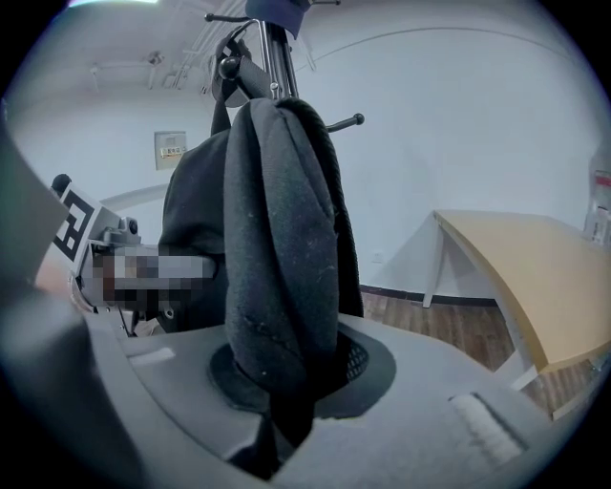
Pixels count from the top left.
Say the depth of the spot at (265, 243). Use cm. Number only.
6.9
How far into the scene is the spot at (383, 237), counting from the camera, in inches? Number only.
38.3
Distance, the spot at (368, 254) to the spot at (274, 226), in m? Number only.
1.141
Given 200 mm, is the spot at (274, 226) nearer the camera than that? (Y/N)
Y
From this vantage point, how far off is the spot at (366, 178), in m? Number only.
0.907
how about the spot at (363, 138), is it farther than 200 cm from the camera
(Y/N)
N
